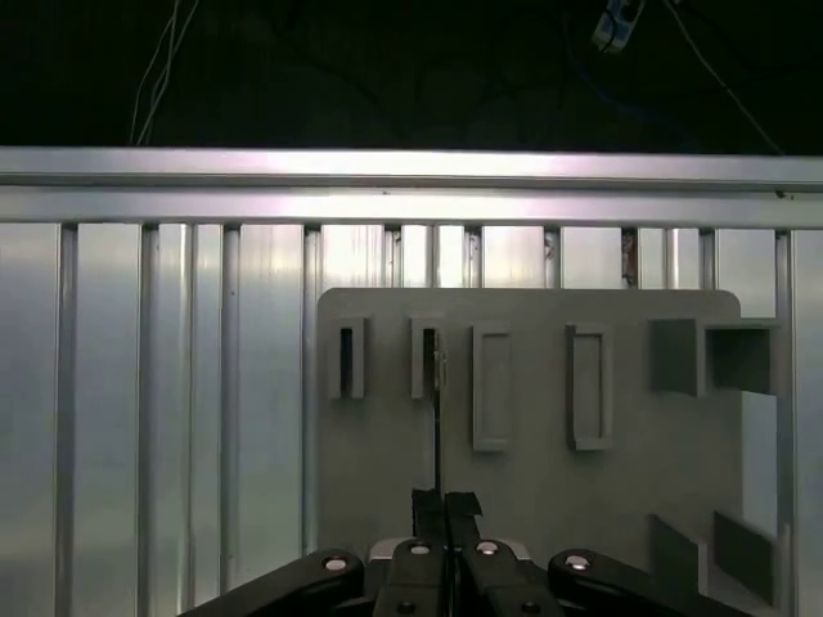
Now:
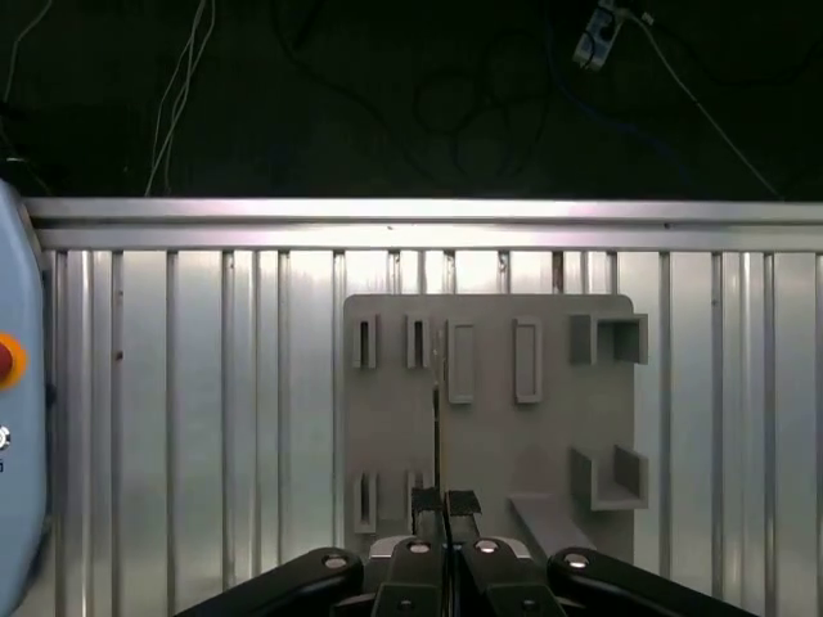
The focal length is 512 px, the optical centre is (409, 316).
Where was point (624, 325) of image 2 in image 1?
[736, 336]
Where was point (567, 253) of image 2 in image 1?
[643, 231]
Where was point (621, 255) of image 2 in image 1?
[721, 234]
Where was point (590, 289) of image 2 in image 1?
[676, 284]
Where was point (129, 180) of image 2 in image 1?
hidden
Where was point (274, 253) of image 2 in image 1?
[218, 229]
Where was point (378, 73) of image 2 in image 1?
[378, 56]
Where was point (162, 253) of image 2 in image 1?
[55, 227]
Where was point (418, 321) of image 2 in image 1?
[428, 328]
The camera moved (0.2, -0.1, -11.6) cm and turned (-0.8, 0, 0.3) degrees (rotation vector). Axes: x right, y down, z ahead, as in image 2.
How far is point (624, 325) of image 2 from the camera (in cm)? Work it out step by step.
Match in image 1: (736, 336)
Lens distortion: small
With the camera's turn undone = (736, 336) rotated by (0.8, 0, -0.3) degrees = (736, 327)
Shift in x = 736 − 624 = 112 px
Pixels from centre = 736 − 409 = 327 px
Depth = (focal length × move right − pixels from centre × move ahead) / shift = (512 × 0.2 − 327 × (-11.6)) / 112 = (102.4 − (-3793.2)) / 112 = 3895.6 / 112 = 34.8 cm
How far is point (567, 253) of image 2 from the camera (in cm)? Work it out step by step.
Match in image 1: (643, 231)
Lens distortion: small
With the camera's turn undone = (643, 231) rotated by (0.8, 0, -0.3) degrees = (643, 222)
Shift in x = 643 − 567 = 76 px
Pixels from centre = 643 − 409 = 234 px
Depth = (focal length × move right − pixels from centre × move ahead) / shift = (512 × 0.2 − 234 × (-11.6)) / 76 = (102.4 − (-2714.4)) / 76 = 2816.8 / 76 = 37.1 cm
